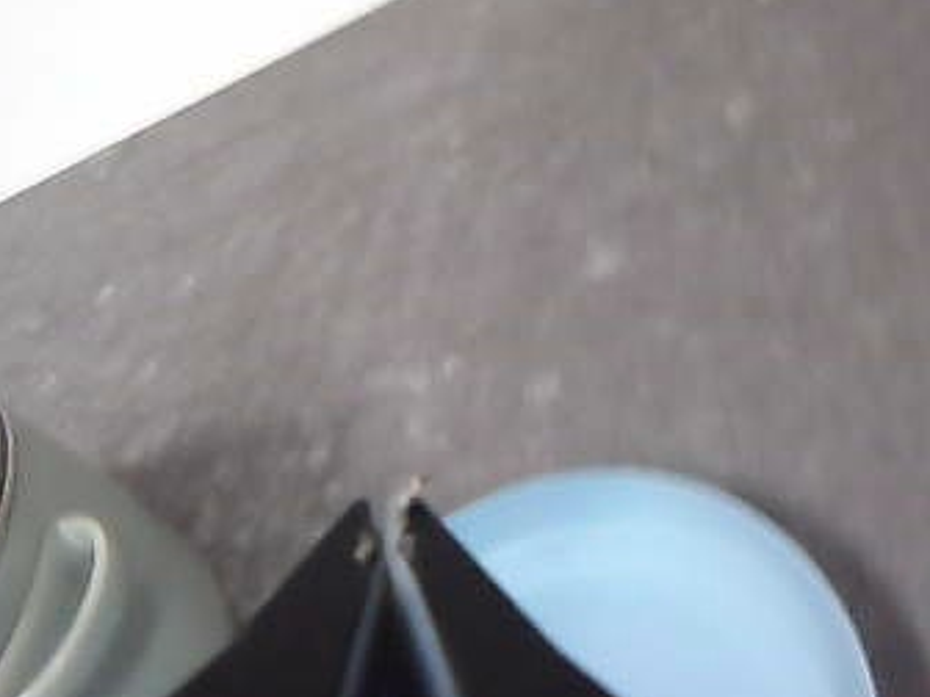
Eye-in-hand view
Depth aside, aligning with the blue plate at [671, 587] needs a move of 0.086 metres right and 0.147 metres down.
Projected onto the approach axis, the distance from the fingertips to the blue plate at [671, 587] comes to 0.203 metres.
